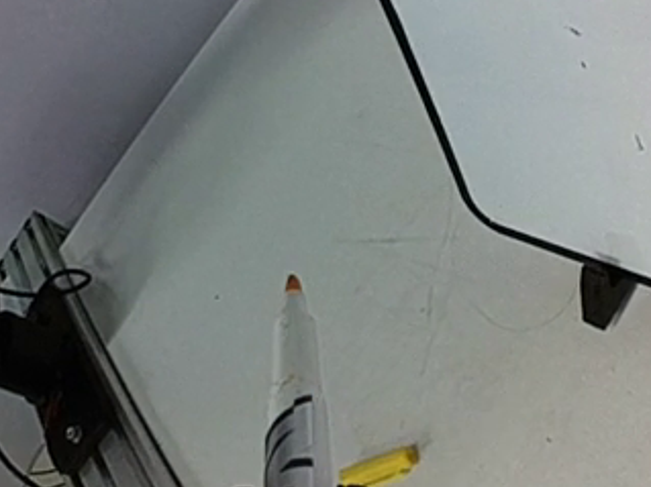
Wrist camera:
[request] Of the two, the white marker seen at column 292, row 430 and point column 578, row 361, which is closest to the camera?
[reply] the white marker seen at column 292, row 430
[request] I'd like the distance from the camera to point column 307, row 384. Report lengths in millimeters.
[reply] roughly 111 mm
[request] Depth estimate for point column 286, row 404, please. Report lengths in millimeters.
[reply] roughly 107 mm
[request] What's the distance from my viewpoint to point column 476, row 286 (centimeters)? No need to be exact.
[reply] roughly 37 cm
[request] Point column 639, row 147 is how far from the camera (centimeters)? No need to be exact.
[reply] roughly 23 cm
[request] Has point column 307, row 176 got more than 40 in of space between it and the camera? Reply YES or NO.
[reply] NO
